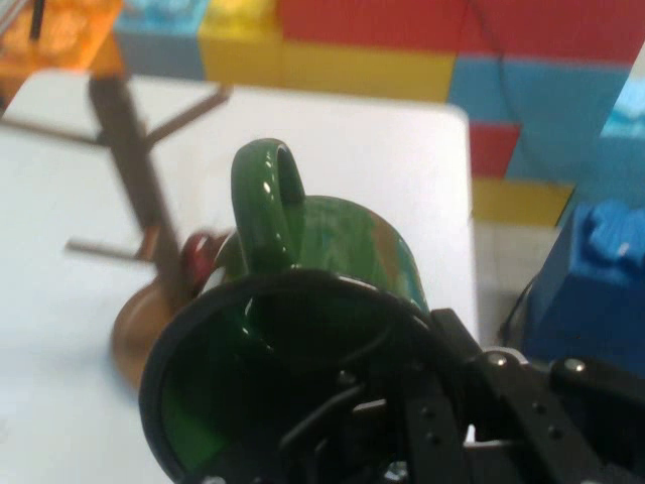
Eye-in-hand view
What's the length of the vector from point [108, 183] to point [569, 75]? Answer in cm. 79.6 cm
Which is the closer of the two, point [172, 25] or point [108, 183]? Point [108, 183]
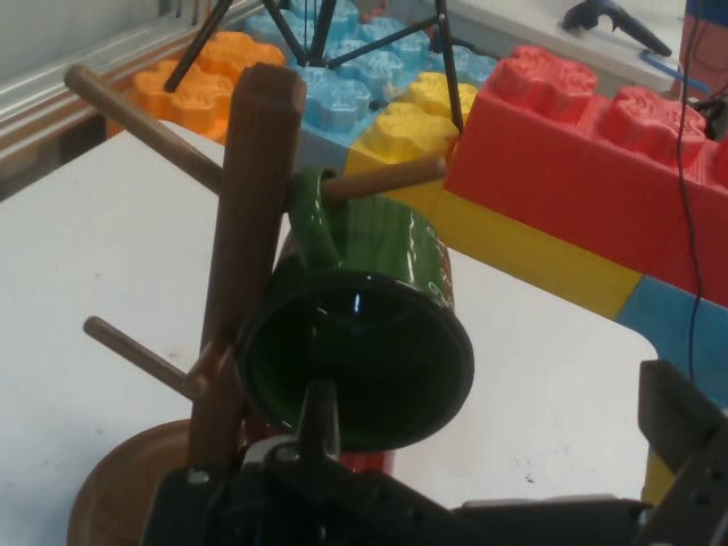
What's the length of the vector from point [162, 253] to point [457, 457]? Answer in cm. 31.1 cm
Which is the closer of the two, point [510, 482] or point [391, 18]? Point [510, 482]
